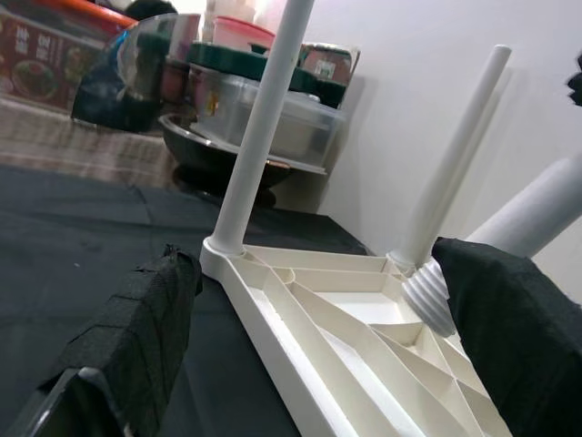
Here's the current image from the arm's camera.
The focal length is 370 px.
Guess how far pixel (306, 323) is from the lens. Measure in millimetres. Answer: roughly 377 millimetres
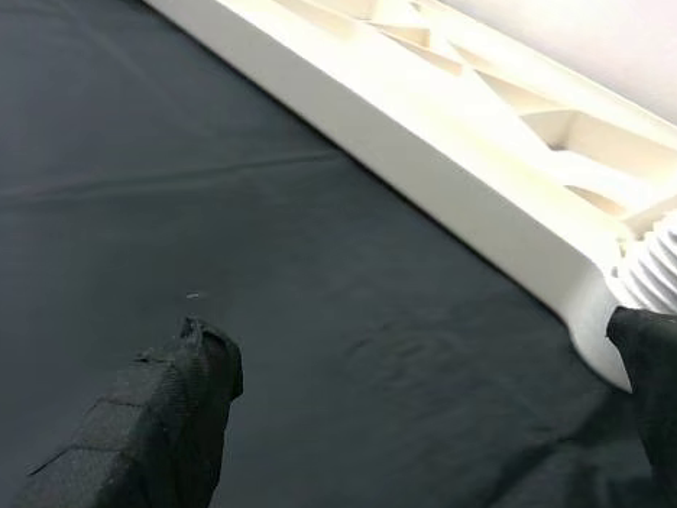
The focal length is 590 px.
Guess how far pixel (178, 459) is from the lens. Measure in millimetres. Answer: roughly 78 millimetres
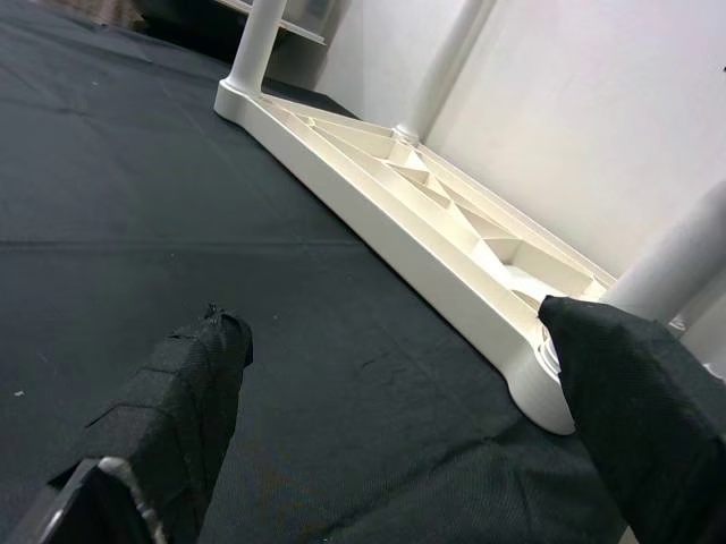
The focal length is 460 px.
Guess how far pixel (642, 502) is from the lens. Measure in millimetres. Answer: roughly 71 millimetres
